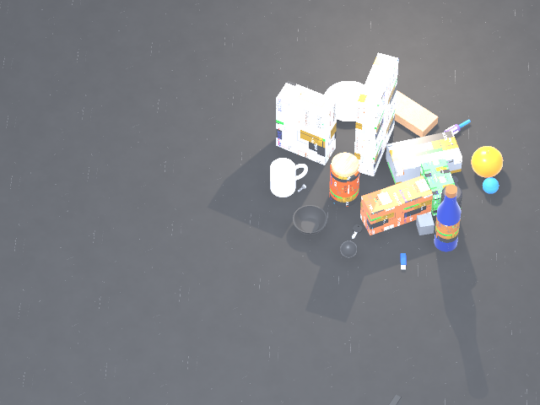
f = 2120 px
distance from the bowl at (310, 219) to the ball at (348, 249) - 0.16 meters
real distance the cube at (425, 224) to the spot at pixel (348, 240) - 0.20 meters
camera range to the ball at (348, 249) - 5.39 meters
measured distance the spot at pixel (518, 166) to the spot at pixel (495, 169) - 0.10 meters
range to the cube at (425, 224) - 5.44 meters
